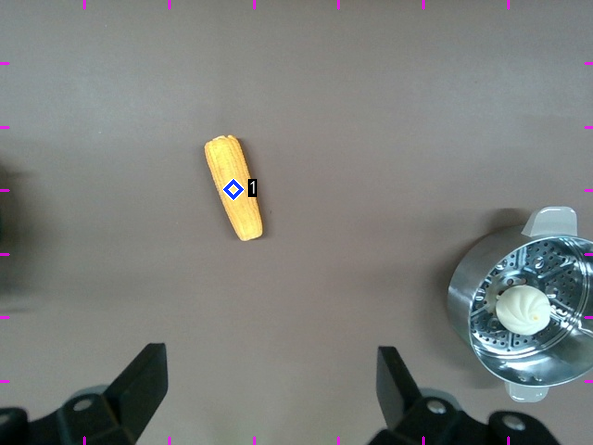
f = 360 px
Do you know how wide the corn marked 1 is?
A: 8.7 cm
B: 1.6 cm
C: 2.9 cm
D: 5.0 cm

D

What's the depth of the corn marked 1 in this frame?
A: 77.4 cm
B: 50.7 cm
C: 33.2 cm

B

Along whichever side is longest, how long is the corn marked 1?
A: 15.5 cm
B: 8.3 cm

A

